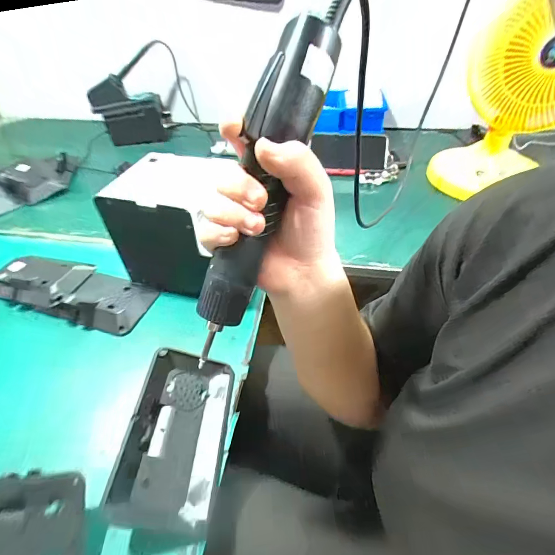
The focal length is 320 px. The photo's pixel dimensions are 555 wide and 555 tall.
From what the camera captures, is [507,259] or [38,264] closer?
[507,259]

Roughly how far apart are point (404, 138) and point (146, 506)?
2.954ft

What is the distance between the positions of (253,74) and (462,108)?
0.666 metres

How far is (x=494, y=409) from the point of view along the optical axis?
20.1 centimetres

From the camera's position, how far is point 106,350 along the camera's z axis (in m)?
0.441

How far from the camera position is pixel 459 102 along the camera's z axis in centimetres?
71.4

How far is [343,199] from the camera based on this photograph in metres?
0.678

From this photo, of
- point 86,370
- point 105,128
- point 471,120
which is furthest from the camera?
point 105,128

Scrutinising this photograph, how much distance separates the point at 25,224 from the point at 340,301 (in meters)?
0.656

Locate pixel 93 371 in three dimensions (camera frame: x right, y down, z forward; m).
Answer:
(-0.254, 0.130, 0.435)

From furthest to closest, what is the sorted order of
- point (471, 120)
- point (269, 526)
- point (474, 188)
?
point (471, 120), point (474, 188), point (269, 526)

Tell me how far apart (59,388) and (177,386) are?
19.9 centimetres

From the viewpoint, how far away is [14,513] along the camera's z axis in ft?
0.851

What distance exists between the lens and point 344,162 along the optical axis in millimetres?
755

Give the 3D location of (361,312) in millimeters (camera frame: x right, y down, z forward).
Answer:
(98, 42, 378)

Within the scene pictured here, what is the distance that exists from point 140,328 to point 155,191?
0.190m

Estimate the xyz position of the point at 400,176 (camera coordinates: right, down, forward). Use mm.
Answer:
(255, -208, 678)

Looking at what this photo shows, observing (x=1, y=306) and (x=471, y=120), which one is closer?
(x=1, y=306)

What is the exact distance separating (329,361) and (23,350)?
386 mm

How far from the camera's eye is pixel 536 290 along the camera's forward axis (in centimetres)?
19.9

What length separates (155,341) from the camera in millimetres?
460

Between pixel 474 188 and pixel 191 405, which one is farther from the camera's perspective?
pixel 474 188

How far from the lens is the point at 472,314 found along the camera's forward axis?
0.224 metres
